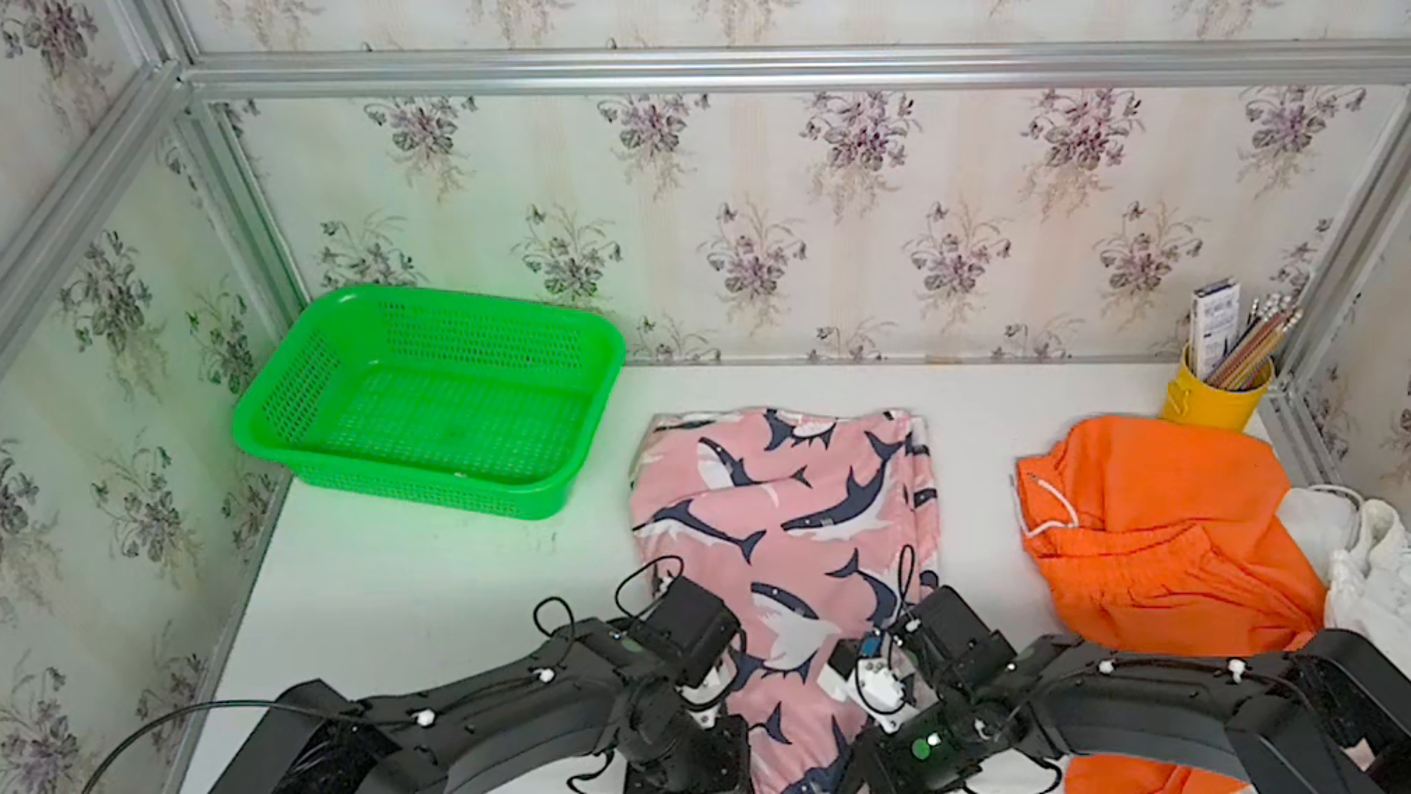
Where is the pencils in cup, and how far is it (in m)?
(1232, 343), 1.090 m
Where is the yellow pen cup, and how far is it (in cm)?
(1188, 397), 108.3 cm
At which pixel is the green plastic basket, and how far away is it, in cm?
(460, 401), 118.7 cm
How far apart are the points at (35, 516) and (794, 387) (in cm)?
75.4
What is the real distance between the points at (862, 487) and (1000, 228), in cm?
33.0
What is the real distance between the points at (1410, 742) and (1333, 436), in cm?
81.5
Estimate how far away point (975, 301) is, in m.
1.215
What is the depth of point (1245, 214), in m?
1.129
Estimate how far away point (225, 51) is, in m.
0.956
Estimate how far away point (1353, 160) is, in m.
1.062
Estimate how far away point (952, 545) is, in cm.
107.3
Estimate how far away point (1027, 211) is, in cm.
113.0
